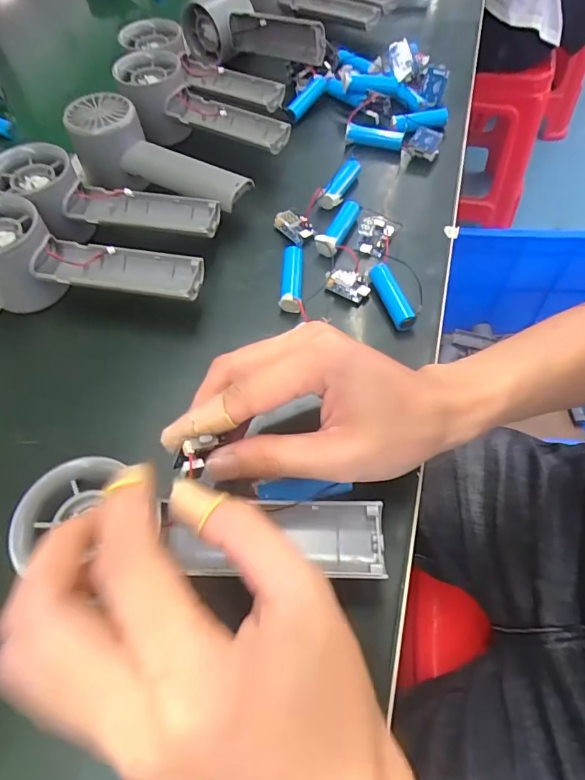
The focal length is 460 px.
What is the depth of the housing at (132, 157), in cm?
35.6
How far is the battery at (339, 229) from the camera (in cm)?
34.4
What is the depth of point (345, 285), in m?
0.317
